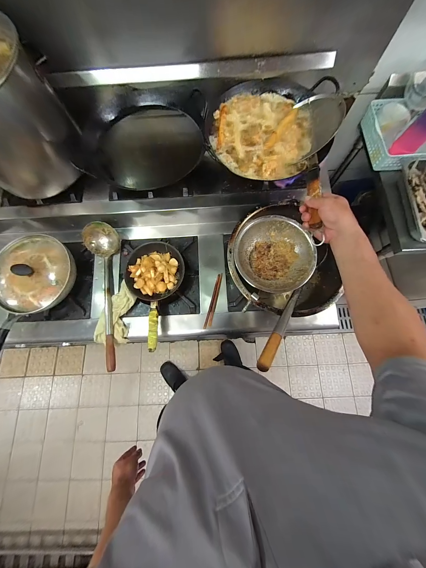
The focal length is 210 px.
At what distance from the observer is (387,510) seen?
16.2cm

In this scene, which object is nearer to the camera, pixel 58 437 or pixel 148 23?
pixel 148 23

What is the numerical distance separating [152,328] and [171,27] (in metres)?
1.05

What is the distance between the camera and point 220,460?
238mm

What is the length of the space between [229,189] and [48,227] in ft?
2.31

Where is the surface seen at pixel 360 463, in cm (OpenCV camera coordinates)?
(13.8, 16.7, 19.6)

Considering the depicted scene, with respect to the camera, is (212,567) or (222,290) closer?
(212,567)

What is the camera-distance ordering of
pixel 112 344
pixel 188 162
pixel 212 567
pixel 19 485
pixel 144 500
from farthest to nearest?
pixel 19 485
pixel 188 162
pixel 112 344
pixel 144 500
pixel 212 567

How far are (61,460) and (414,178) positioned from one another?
234.5 centimetres

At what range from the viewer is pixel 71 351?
1.53m

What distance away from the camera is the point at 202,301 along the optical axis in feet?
2.51

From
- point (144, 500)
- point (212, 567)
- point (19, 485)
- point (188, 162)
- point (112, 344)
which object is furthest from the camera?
point (19, 485)

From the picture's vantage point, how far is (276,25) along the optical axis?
2.180ft

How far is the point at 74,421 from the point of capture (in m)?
1.43

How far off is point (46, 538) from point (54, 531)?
0.04 m

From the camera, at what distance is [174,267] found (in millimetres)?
766

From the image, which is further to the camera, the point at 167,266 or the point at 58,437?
the point at 58,437

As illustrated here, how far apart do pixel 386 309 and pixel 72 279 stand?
0.88 meters

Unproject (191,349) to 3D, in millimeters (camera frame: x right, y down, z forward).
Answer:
(-154, 467, 1494)

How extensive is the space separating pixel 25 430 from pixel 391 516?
204.5 centimetres

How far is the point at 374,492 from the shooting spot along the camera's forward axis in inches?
6.82

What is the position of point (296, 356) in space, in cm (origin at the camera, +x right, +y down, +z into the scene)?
(58.8, 50.9, 146.9)

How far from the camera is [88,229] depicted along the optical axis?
77.2 centimetres
